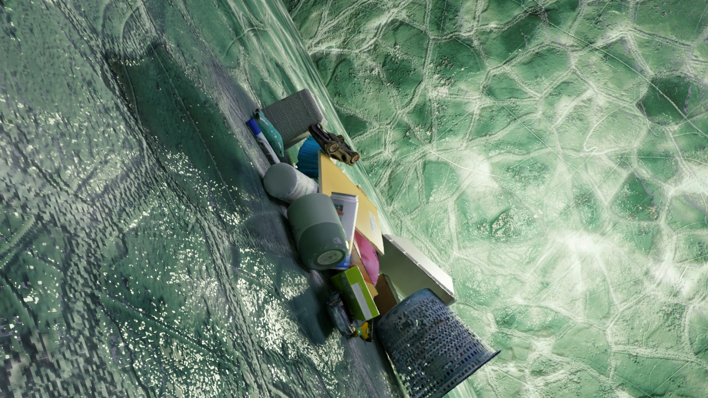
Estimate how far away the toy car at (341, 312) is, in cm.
80.0
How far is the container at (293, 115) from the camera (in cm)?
106.2
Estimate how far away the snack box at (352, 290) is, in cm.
85.7
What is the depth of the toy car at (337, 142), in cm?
104.3
